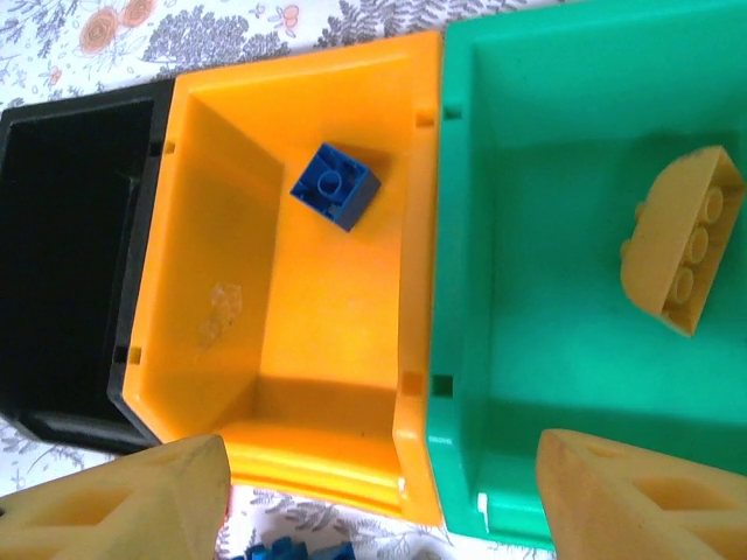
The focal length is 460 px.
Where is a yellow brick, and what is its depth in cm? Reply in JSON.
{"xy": [683, 251], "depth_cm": 15.7}
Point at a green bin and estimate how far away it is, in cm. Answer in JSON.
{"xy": [549, 351], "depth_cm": 19.7}
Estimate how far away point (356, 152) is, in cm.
23.4
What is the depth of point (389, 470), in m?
0.172
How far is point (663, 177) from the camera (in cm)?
16.8
